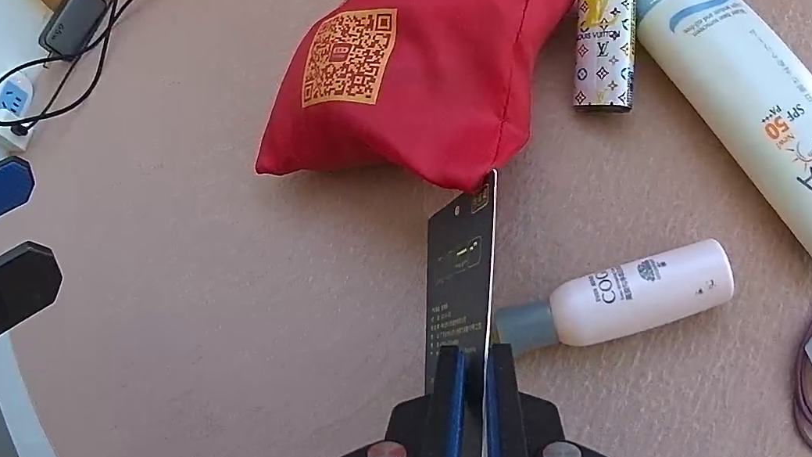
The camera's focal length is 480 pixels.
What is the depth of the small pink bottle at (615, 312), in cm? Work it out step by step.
Actual size ~ 2.0 cm
Endpoints: (603, 270), (623, 337)
Apparent size = sqrt((623 - 603)**2 + (337 - 270)**2) = 70 px
Depth = focal length * actual size / apparent size = 480 * 2.0 / 70 = 13.7 cm
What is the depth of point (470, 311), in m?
0.128
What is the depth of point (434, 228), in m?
0.162
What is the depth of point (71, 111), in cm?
27.7
